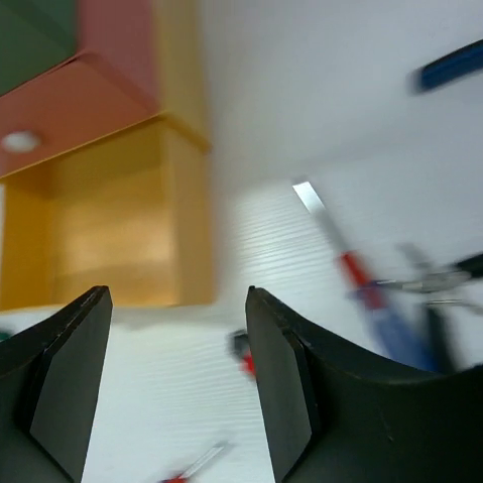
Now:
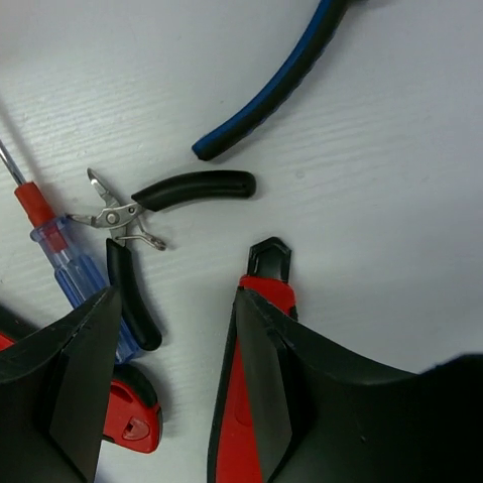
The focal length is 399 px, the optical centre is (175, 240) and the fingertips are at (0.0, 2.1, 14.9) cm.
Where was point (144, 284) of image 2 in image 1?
[460, 348]
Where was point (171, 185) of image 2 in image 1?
out of view
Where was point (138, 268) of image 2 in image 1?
[453, 331]
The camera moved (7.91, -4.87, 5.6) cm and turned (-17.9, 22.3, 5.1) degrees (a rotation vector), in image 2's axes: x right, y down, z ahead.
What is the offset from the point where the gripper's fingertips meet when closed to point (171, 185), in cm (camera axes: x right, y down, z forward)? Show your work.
Match in image 1: out of view, so can't triangulate
Depth ~ 18.9 cm
Right of the camera = (x - centre x) * depth / focal length = (171 - 175) * 18.9 / 399 = -0.2 cm
Down from the camera = (y - centre y) * depth / focal length = (185 - 240) * 18.9 / 399 = -2.6 cm
Offset = (right, down, depth) - fingertips = (-0.2, -2.6, 18.9) - (0.0, 2.1, 14.9) = (-0.2, -4.7, 4.0) cm
Between the fingers? no
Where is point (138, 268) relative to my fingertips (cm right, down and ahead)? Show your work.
Match in image 1: (453, 331)
Lens distortion: small
Without the rotation = (453, 331) rotated by (17.9, -22.3, -5.1) degrees = (262, 185)
Parallax in x = 262 - 138 = 124 px
Pixels from centre = 262 - 175 = 87 px
Depth = (focal length * move right - pixels from centre * move ahead) / parallax = (399 * 7.91 - 87 * 5.6) / 124 = (3156.09 - 487.2) / 124 = 2668.89 / 124 = 21.5 cm
Right of the camera = (x - centre x) * depth / focal length = (138 - 175) * 21.5 / 399 = -2.0 cm
Down from the camera = (y - centre y) * depth / focal length = (268 - 240) * 21.5 / 399 = 1.5 cm
Offset = (right, down, depth) - fingertips = (-2.0, 1.5, 21.5) - (0.0, 2.1, 14.9) = (-2.0, -0.6, 6.6) cm
Between the fingers? no
